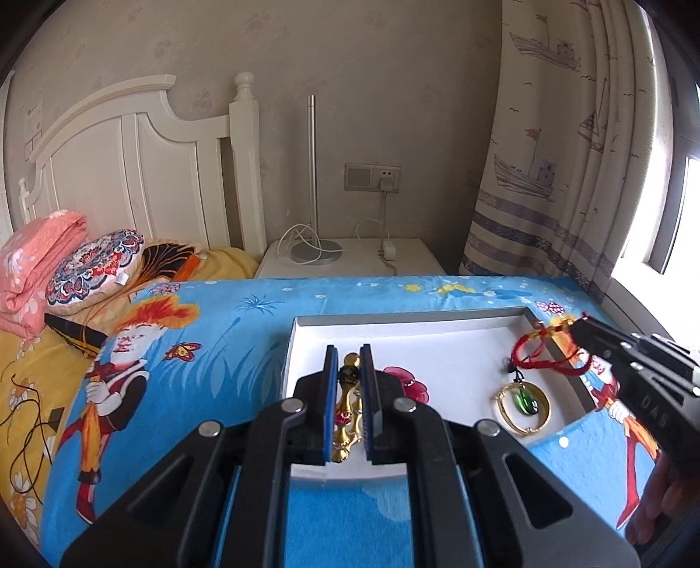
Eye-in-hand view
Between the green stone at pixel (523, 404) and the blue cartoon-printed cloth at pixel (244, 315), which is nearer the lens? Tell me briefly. Looks like the green stone.
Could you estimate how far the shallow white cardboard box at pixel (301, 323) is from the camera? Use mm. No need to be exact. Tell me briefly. Estimated at 285mm.
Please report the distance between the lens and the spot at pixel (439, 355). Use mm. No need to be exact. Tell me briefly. Roughly 276mm.
